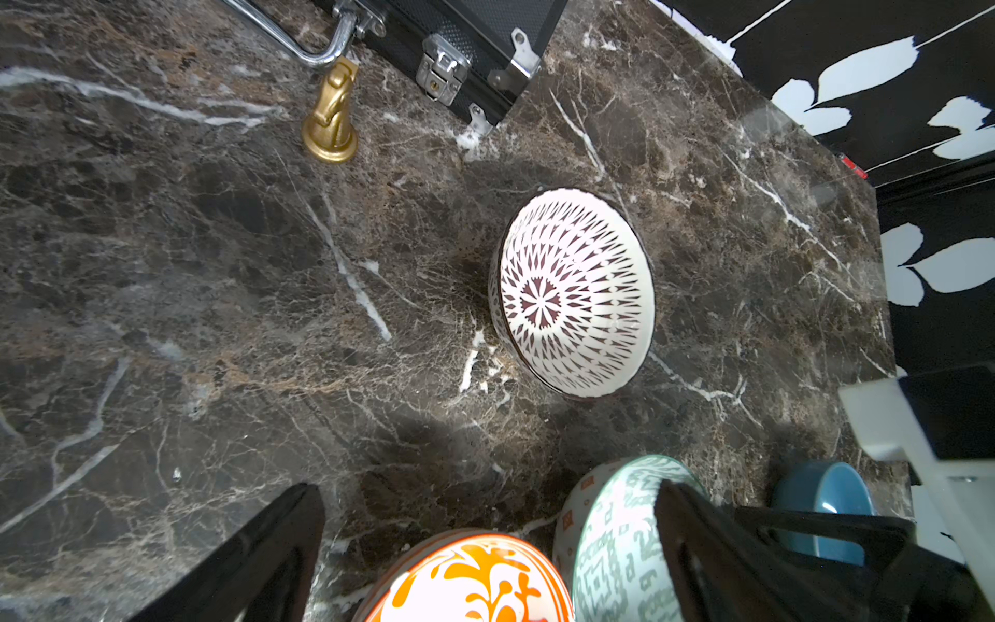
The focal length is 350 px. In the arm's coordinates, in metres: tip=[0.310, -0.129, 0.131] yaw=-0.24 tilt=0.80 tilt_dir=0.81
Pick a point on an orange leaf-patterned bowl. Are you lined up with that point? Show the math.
Orange leaf-patterned bowl: at (478, 575)
Spot straight below the gripper: (394, 437)
Offset right in the picture ≈ 0.030 m
Offset up in the picture ≈ -0.051 m
Picture right, in the arm's axes = (cos(yaw), sin(yaw)) = (cos(-0.24), sin(-0.24)) = (0.971, -0.238)
Picture up, in the arm's axes = (-sin(yaw), cos(yaw)) = (0.238, 0.971)
Move = offset right × picture right + offset up × picture up = 0.030 × (0.971, -0.238) + (-0.051) × (0.238, 0.971) = (0.017, -0.057) m
New position = tip + move = (0.310, -0.129) + (0.017, -0.057) = (0.327, -0.186) m
Length of the move = √(0.017² + (-0.057)²) = 0.059 m
Lined up (within 0.02 m)? 0.059 ≥ 0.02, so no
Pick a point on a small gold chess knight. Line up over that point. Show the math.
Small gold chess knight: at (329, 137)
Spot straight below the gripper: (394, 437)
Offset right in the picture ≈ -0.047 m
Offset up in the picture ≈ 0.145 m
Picture right, in the arm's axes = (cos(yaw), sin(yaw)) = (cos(-0.24), sin(-0.24)) = (0.971, -0.238)
Picture up, in the arm's axes = (-sin(yaw), cos(yaw)) = (0.238, 0.971)
Move = offset right × picture right + offset up × picture up = -0.047 × (0.971, -0.238) + 0.145 × (0.238, 0.971) = (-0.011, 0.152) m
New position = tip + move = (0.310, -0.129) + (-0.011, 0.152) = (0.299, 0.023) m
Length of the move = √((-0.011)² + 0.152²) = 0.152 m
Lined up already (within 0.02 m)? 0.152 ≥ 0.02, so no
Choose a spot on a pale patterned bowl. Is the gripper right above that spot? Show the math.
Pale patterned bowl: at (571, 279)
Spot straight below the gripper: (394, 437)
Offset right in the picture ≈ 0.102 m
Offset up in the picture ≈ 0.090 m
Picture right, in the arm's axes = (cos(yaw), sin(yaw)) = (cos(-0.24), sin(-0.24)) = (0.971, -0.238)
Picture up, in the arm's axes = (-sin(yaw), cos(yaw)) = (0.238, 0.971)
Move = offset right × picture right + offset up × picture up = 0.102 × (0.971, -0.238) + 0.090 × (0.238, 0.971) = (0.120, 0.063) m
New position = tip + move = (0.310, -0.129) + (0.120, 0.063) = (0.430, -0.066) m
Length of the move = √(0.120² + 0.063²) = 0.136 m
Lined up (within 0.02 m)? 0.136 ≥ 0.02, so no
